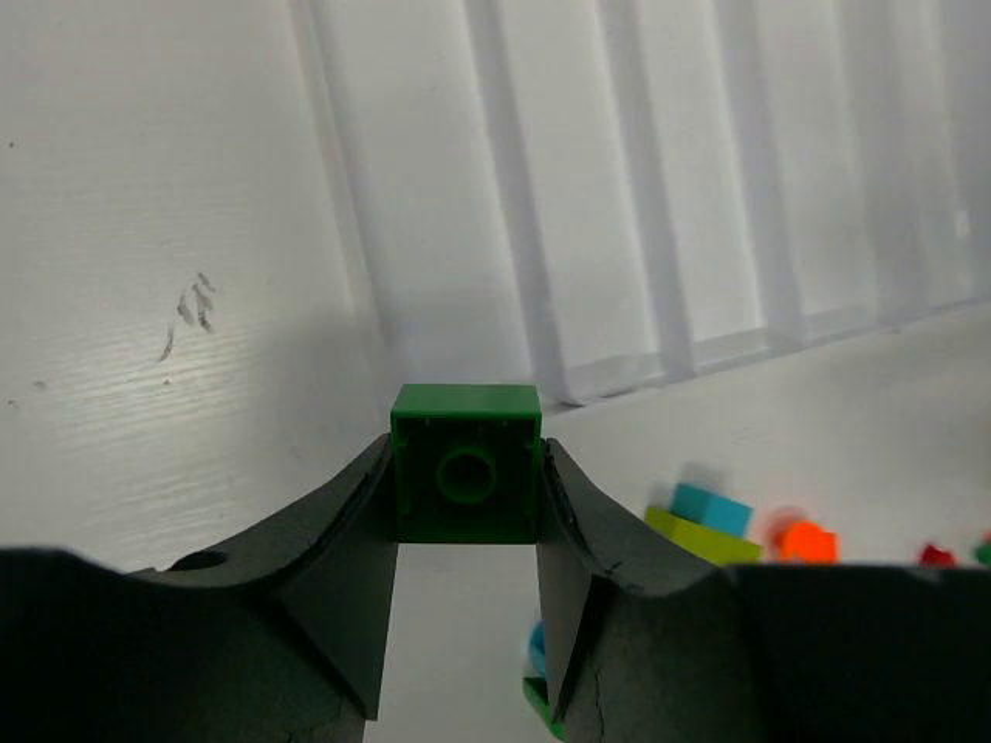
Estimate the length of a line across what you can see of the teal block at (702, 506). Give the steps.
Actual size ≈ 4.1 cm
Edges: (674, 497), (746, 521)
Size in pixels = √((746 - 674)² + (521 - 497)²) = 76 px
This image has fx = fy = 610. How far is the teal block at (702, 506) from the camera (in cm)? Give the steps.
Distance from the camera = focal length × actual size / size in pixels = 610 × 4.1 / 76 = 32.9 cm
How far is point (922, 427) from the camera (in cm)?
43.7
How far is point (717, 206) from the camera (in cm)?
36.7
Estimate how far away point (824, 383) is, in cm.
40.4
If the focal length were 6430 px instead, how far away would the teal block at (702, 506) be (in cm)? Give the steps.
Distance from the camera = focal length × actual size / size in pixels = 6430 × 4.1 / 76 = 346.9 cm
